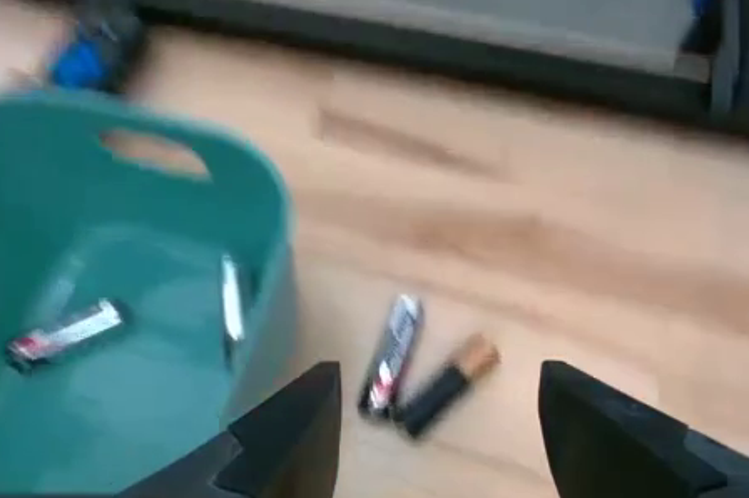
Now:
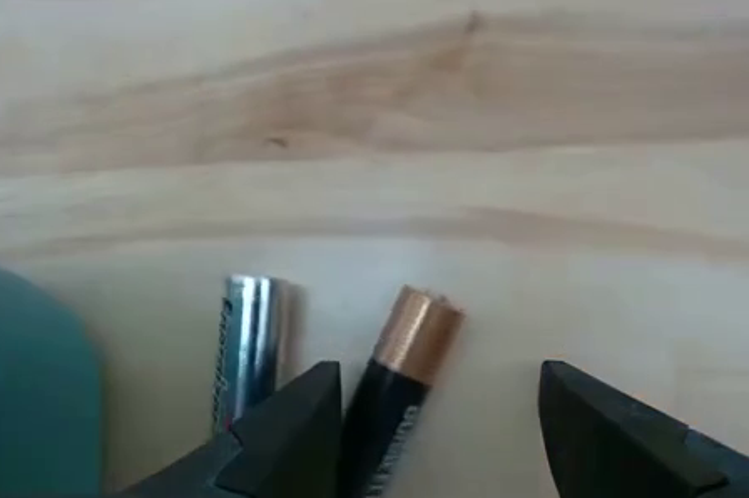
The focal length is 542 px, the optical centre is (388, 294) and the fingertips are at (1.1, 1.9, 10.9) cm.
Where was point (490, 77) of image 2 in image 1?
[537, 247]
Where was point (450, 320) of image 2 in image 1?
[494, 350]
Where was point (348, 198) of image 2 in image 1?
[458, 282]
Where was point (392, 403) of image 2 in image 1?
[451, 386]
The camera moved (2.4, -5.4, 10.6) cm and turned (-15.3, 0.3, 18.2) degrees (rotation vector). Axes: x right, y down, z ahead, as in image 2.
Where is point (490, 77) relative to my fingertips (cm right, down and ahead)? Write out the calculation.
Match in image 1: (537, 247)
Lens distortion: small, but the shift is too small to rely on once the turn is undone
Depth ≈ 11.6 cm
Right of the camera = (x - centre x) × depth / focal length = (490 - 388) × 11.6 / 542 = 2.2 cm
Down from the camera = (y - centre y) × depth / focal length = (77 - 294) × 11.6 / 542 = -4.6 cm
From the fingertips = (right, down, depth) - fingertips = (2.2, -4.6, 11.6) - (1.1, 1.9, 10.9) = (1.1, -6.5, 0.7) cm
Would the fingertips close on that exact spot? no
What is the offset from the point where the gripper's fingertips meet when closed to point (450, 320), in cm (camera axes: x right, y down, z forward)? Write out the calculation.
Match in image 1: (494, 350)
Lens distortion: small
With the camera's turn undone = (494, 350) rotated by (15.3, -0.3, -18.2) degrees = (482, 170)
Shift in y = 170 - 320 = -150 px
Pixels from centre = 170 - 294 = -124 px
Depth = (focal length × move down - pixels from centre × move ahead) / shift = (542 × (-5.4) - (-124) × 10.6) / (-150) = (-2926.8 - (-1314.4)) / (-150) = -1612.4 / (-150) = 10.7 cm
Right of the camera = (x - centre x) × depth / focal length = (450 - 388) × 10.7 / 542 = 1.2 cm
Down from the camera = (y - centre y) × depth / focal length = (320 - 294) × 10.7 / 542 = 0.5 cm
From the fingertips = (right, down, depth) - fingertips = (1.2, 0.5, 10.7) - (1.1, 1.9, 10.9) = (0.1, -1.4, -0.2) cm
Would the fingertips close on that exact spot? maybe
